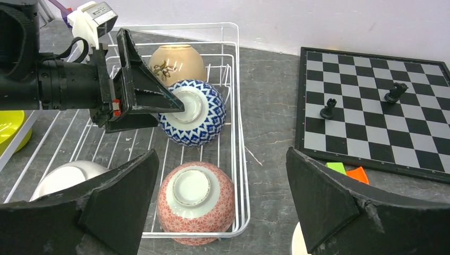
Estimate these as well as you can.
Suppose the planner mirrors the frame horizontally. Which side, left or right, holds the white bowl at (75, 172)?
Right.
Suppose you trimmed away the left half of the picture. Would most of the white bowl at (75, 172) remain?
No.
